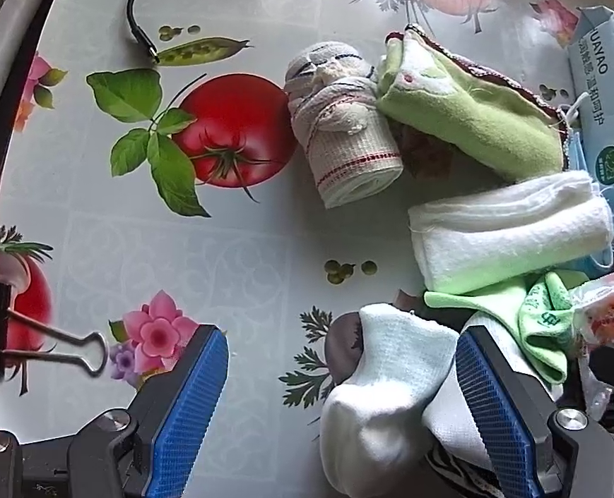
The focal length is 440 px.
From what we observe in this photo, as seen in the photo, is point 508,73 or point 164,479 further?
point 508,73

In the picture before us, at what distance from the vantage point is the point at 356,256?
0.715ft

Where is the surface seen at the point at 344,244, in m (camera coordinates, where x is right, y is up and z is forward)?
(0.019, 0.002, 0.219)

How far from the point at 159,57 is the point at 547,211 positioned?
0.231 m

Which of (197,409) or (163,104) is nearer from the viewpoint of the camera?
(197,409)

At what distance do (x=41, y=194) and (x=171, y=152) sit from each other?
80mm

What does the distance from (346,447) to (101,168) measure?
184 mm

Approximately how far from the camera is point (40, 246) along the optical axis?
0.205 meters

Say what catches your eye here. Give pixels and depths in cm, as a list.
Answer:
- binder clip (37, 349): 19.6 cm
- fruit-print tablecloth (214, 257): 21.3 cm

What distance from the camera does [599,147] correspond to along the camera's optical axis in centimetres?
21.8

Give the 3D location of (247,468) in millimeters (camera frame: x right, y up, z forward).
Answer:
(-31, -109, 196)

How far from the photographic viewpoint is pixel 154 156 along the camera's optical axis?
8.61 inches

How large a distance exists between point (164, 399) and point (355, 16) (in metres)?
0.245

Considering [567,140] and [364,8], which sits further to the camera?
[364,8]

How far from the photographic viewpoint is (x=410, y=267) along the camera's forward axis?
21.9 centimetres

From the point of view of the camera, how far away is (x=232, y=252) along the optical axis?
0.214 metres

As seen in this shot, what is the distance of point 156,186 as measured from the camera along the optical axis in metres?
0.216

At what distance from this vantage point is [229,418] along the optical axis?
0.655 ft
